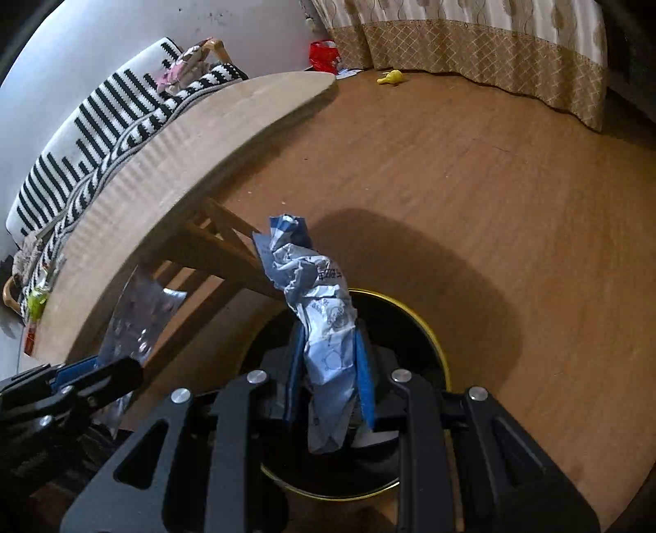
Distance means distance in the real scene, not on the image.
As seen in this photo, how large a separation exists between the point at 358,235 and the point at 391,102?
88.9cm

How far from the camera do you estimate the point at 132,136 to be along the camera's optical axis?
660 millimetres

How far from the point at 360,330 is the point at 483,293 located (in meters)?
0.49

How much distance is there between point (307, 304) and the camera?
11.7 cm

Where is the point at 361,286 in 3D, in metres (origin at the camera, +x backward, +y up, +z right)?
(-0.582, -0.040, 0.073)

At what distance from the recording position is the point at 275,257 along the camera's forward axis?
0.13m

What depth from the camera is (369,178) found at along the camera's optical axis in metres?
0.77

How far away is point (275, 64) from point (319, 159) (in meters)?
1.32

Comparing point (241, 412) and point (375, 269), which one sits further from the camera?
point (375, 269)

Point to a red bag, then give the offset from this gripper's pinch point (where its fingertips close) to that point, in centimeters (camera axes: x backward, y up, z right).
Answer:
(324, 55), offset (-135.3, 175.0, -4.2)

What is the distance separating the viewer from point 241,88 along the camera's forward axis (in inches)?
13.42

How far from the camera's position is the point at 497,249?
0.52 metres

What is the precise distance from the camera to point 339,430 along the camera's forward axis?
94mm

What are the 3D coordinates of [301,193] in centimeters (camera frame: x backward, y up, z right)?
(-83.0, 25.7, -9.6)

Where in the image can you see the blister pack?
(140,312)

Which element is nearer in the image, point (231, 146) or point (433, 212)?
point (231, 146)

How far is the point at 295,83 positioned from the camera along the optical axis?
230 mm

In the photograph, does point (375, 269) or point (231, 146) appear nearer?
point (231, 146)

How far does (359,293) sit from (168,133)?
0.46 metres
